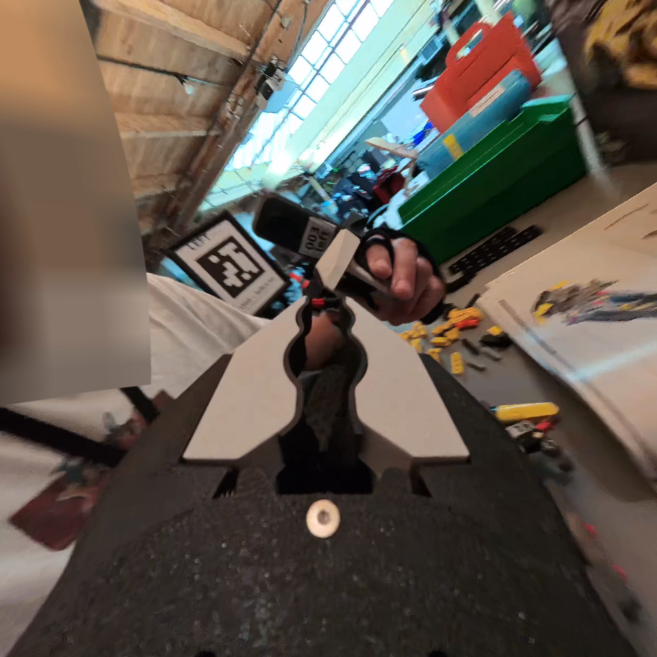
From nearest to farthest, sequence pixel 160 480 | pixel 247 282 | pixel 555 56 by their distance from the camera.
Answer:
pixel 160 480
pixel 247 282
pixel 555 56

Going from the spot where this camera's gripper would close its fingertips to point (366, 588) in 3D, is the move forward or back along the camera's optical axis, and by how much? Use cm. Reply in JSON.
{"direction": "back", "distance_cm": 11.1}

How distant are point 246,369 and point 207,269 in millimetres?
787

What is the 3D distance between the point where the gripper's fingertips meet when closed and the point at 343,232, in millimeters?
64

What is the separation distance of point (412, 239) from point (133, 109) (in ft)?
16.168

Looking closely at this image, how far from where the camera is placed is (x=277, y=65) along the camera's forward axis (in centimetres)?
386.3

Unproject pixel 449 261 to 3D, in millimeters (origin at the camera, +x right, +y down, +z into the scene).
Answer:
(218, -120, 495)

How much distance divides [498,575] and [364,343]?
0.067m

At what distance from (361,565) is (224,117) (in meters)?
6.233

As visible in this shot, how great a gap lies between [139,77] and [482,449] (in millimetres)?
4833

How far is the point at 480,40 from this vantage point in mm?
1028

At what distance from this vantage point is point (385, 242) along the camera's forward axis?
0.214 meters

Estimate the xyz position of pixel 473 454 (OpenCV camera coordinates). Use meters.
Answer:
(0.034, 0.029, 0.064)

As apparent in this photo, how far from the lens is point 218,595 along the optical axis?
1.62 inches

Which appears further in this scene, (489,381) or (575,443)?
(489,381)

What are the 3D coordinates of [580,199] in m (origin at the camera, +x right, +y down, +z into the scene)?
(0.326, -0.167, 0.357)

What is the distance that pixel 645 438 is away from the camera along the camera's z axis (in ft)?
0.427

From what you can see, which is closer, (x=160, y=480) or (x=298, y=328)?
(x=160, y=480)

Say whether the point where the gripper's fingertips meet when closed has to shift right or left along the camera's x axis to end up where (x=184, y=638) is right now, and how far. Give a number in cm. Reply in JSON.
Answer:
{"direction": "left", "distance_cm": 1.9}

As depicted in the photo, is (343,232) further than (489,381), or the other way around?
(489,381)

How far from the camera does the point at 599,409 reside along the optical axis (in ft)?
0.476

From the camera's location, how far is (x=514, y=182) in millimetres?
404

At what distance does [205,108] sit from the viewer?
4.525 meters

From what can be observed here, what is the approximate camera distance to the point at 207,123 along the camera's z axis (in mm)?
4696

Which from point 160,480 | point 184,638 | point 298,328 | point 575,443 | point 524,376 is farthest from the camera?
point 524,376

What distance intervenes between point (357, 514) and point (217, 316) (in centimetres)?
40.6

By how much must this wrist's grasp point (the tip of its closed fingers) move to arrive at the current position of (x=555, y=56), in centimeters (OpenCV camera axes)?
(124.8, -148.0, 136.1)
